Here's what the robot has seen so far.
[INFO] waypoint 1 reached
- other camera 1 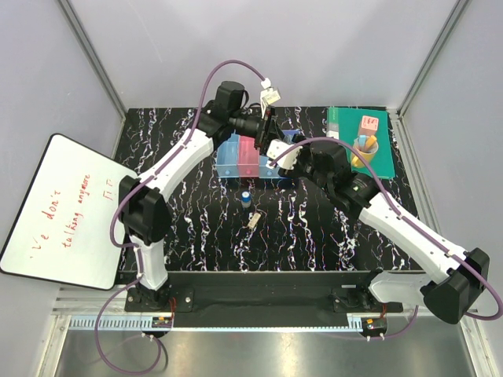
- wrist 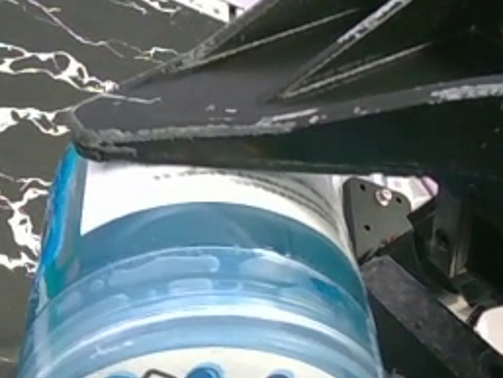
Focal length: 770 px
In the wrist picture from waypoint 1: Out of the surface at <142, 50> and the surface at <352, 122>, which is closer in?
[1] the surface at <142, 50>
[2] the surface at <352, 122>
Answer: 2
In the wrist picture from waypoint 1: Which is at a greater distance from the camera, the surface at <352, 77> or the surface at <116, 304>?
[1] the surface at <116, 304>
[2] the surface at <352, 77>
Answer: 2
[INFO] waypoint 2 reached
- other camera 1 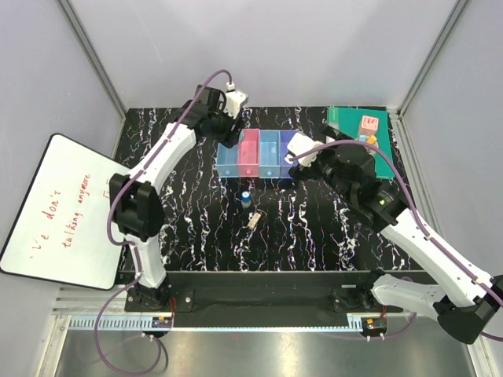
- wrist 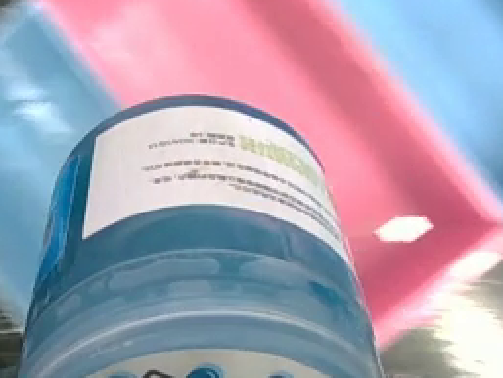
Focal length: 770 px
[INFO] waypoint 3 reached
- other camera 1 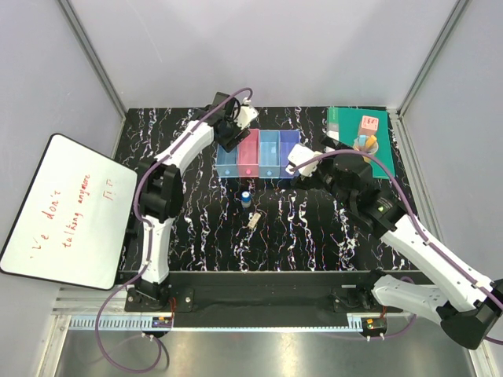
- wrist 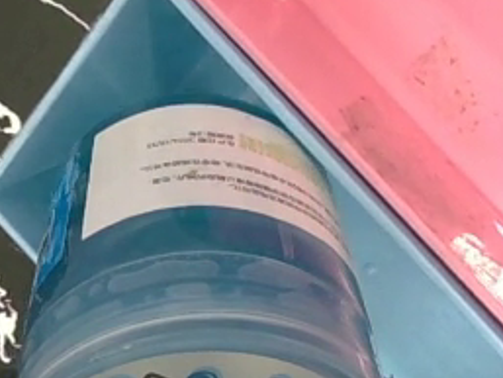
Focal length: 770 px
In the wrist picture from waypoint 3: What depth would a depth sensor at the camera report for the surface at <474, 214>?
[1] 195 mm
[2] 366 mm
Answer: 1
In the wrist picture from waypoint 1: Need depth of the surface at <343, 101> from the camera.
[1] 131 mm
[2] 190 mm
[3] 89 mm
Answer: 1
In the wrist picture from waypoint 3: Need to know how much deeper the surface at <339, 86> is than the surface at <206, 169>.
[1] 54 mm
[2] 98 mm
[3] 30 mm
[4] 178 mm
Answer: 1
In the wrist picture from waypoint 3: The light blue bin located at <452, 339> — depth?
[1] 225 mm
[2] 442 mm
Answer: 1
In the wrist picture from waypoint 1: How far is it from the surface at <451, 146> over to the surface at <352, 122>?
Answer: 15 mm
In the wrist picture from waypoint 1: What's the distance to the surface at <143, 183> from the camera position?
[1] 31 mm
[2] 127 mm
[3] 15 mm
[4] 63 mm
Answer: 2
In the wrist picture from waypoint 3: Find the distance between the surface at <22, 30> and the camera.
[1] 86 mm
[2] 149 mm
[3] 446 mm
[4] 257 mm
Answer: 4
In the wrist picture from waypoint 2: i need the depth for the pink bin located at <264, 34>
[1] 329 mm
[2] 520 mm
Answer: 1
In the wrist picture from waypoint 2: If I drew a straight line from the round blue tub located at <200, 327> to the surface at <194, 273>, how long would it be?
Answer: 10 mm
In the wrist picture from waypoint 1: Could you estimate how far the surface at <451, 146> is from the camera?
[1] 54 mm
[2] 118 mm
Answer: 2
